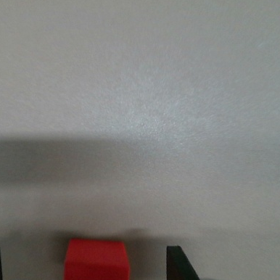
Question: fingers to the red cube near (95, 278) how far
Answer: 21 millimeters

